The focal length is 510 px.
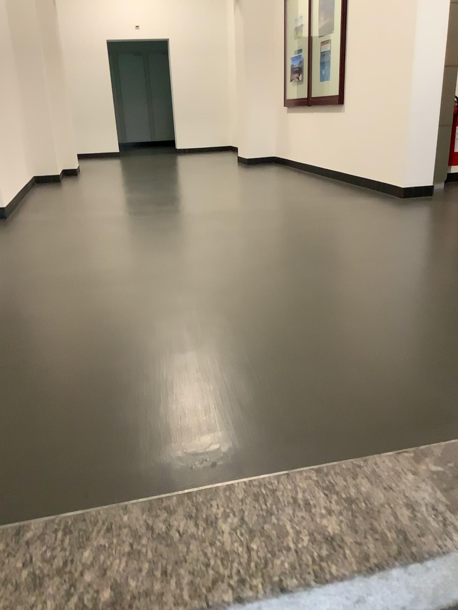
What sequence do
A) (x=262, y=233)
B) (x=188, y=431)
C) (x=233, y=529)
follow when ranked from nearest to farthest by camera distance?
1. (x=233, y=529)
2. (x=188, y=431)
3. (x=262, y=233)

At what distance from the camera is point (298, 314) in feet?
7.02

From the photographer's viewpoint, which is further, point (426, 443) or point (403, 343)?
point (403, 343)

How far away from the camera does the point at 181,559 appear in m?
0.99

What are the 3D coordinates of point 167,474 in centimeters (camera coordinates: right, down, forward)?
(-15, 42, 122)

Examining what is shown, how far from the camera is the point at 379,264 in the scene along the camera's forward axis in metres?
2.73

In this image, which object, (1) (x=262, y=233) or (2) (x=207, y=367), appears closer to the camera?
(2) (x=207, y=367)

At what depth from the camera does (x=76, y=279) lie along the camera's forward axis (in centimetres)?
276

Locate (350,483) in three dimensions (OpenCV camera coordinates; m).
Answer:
(0.28, 0.43, 1.16)

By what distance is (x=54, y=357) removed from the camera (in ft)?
6.08

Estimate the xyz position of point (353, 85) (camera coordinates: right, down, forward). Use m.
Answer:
(1.20, -2.03, 4.83)

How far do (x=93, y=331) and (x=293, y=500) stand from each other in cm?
122

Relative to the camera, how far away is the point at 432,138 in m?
4.35

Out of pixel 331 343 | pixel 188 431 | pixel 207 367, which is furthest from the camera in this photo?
pixel 331 343

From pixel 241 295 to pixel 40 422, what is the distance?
1171 millimetres

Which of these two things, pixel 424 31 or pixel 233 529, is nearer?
pixel 233 529

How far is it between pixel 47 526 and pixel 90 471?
0.18 meters

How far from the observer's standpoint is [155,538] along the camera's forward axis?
104cm

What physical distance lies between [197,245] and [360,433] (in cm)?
214

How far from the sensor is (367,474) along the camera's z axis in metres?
1.19

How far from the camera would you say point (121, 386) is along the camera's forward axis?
5.33ft

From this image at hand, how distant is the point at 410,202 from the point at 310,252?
5.86ft

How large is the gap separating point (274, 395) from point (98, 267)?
1.75 m
